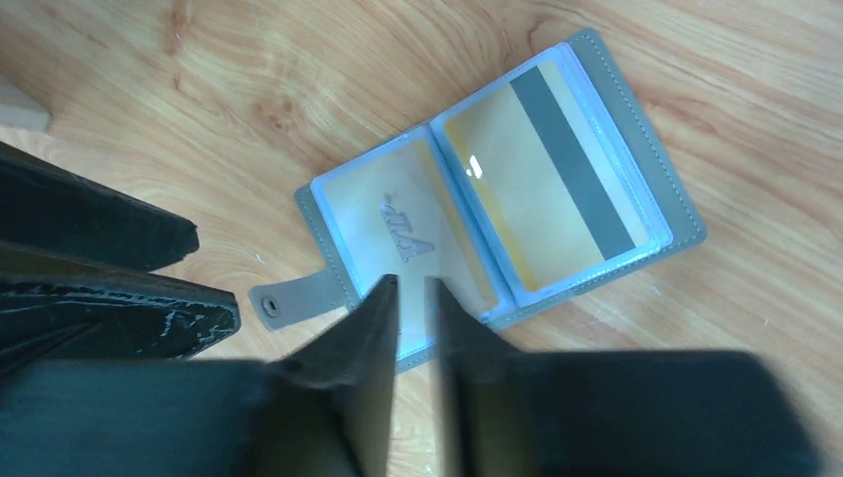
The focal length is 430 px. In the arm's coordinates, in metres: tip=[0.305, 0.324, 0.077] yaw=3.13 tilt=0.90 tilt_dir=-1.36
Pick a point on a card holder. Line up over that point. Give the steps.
Card holder: at (463, 204)
Where the gripper would land: (434, 275)
Offset right in the picture: about 0.014 m
Offset up in the picture: about 0.032 m
Picture right, in the arm's axes = (cos(yaw), sin(yaw)) = (cos(3.13), sin(3.13)) = (-1.000, 0.012)
Picture up, in the arm's axes = (-sin(yaw), cos(yaw)) = (-0.012, -1.000)
Move = offset right * picture right + offset up * picture up = 0.014 * (-1.000, 0.012) + 0.032 * (-0.012, -1.000) = (-0.014, -0.032) m
Goal = tip + move = (0.305, 0.324) + (-0.014, -0.032) = (0.291, 0.292) m
Distance to move = sqrt((-0.014)^2 + (-0.032)^2) = 0.035 m
Lined up already (within 0.02 m)? 0.035 >= 0.02, so no
